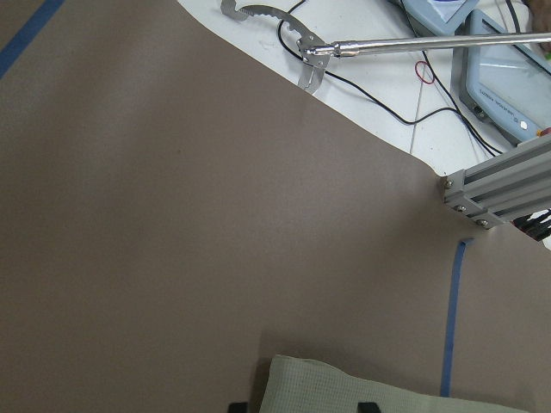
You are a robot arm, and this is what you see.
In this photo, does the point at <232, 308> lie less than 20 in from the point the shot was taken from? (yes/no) Yes.
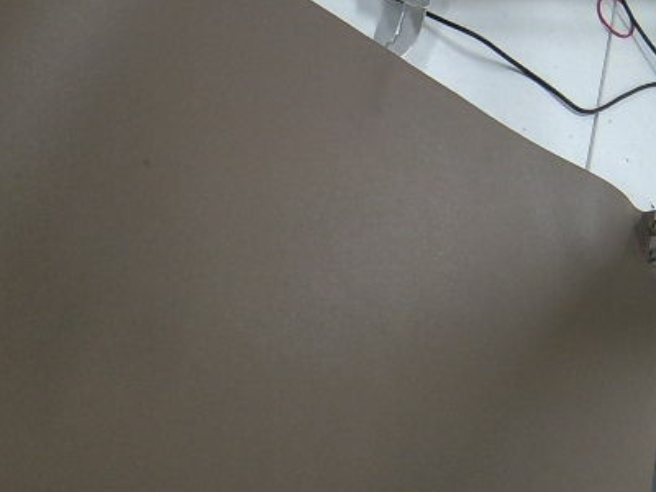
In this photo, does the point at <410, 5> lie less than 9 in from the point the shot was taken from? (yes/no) No.
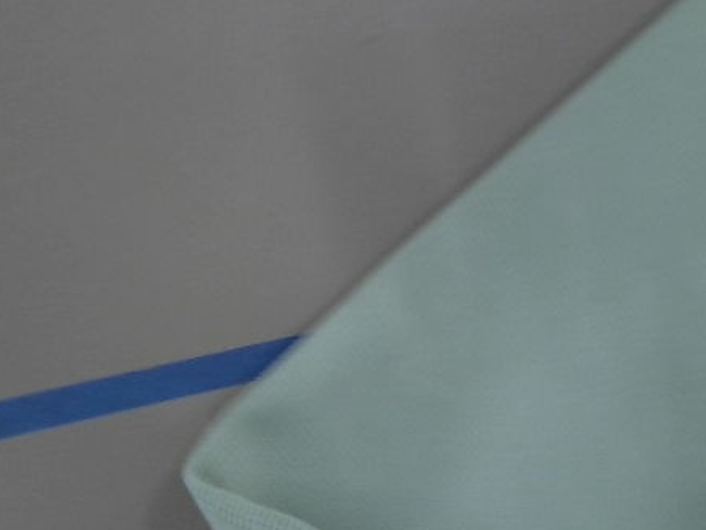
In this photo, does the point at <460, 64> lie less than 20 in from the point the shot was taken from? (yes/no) Yes.
